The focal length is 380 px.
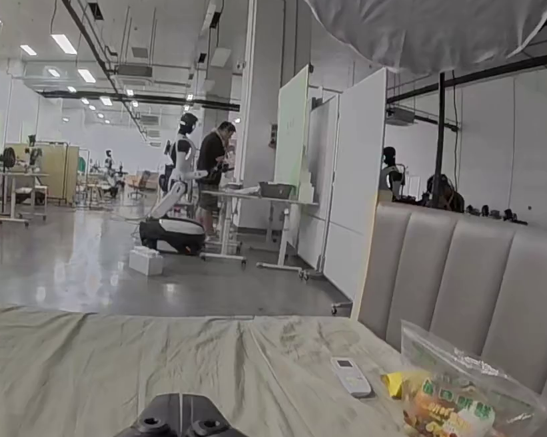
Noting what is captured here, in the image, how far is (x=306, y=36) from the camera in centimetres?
604.2

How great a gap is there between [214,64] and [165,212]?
4177 mm

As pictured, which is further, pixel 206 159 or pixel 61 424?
pixel 206 159

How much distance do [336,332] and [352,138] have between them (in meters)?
2.438

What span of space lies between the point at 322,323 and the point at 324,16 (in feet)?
3.082

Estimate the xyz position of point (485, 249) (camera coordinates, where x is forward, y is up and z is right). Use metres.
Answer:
(0.678, -0.054, 0.418)

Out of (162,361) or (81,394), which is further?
(162,361)

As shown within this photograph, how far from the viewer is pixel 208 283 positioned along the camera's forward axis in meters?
3.070

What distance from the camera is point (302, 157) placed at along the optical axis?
3.961 metres

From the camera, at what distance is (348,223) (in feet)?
10.317

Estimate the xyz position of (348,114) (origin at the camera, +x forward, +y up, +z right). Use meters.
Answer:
(3.263, 0.912, 0.686)

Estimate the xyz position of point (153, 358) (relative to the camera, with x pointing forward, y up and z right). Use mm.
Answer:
(694, -284, -232)

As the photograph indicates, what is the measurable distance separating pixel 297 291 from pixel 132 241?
7.281 ft

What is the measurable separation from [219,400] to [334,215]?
9.647ft

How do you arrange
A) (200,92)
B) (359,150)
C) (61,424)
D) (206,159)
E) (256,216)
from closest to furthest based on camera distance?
(61,424)
(359,150)
(206,159)
(256,216)
(200,92)

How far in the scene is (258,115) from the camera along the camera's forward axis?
18.970 ft

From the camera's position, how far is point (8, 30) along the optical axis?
18.594 ft

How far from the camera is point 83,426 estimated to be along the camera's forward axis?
43.8 centimetres

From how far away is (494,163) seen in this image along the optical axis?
701.9 centimetres

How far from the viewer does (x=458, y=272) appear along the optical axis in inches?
29.07

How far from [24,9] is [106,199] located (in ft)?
13.937

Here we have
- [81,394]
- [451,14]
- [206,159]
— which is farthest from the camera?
[206,159]

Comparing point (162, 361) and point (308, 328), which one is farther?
point (308, 328)
